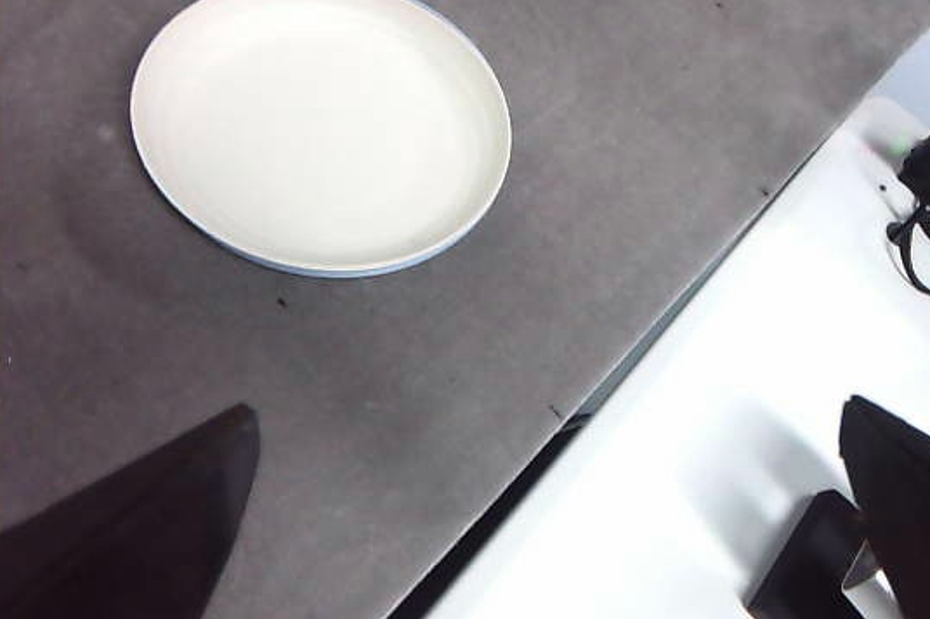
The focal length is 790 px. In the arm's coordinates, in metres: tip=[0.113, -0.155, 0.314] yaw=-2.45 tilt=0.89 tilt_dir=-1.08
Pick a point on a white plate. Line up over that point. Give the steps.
White plate: at (318, 118)
Going straight down, the gripper lands at: (410, 590)
Error right in the picture ≈ -0.075 m
Error up in the picture ≈ 0.251 m
Picture right, in the arm's axes = (cos(yaw), sin(yaw)) = (cos(-2.45), sin(-2.45)) = (-0.770, -0.638)
Picture up, in the arm's axes = (-sin(yaw), cos(yaw)) = (0.638, -0.770)
Move = error right · picture right + error up · picture up = -0.075 · (-0.770, -0.638) + 0.251 · (0.638, -0.770) = (0.218, -0.145) m
Goal = tip + move = (0.113, -0.155) + (0.218, -0.145) = (0.331, -0.300) m
Distance to move = √(0.218² + (-0.145)²) = 0.262 m
Lined up before moving (within 0.02 m)? 0.262 ≥ 0.02, so no
